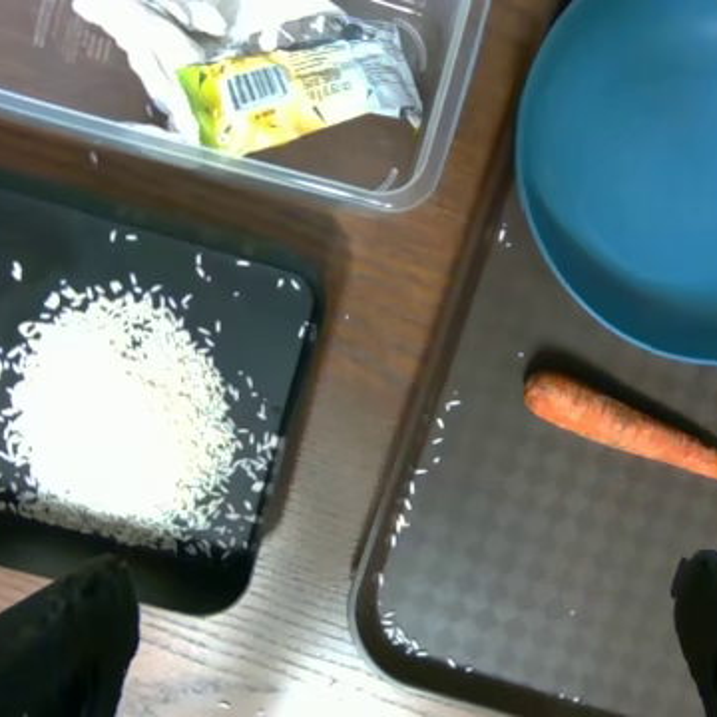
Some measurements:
- Find the gripper displacement, left-right and up-down in the camera view, that aligns it with the wrapper at (289, 90).
1. left: 2.0 inches / up: 2.1 inches
2. right: 2.0 inches / up: 2.1 inches
3. right: 2.0 inches / down: 2.1 inches
4. left: 2.0 inches / down: 2.1 inches
- 1.
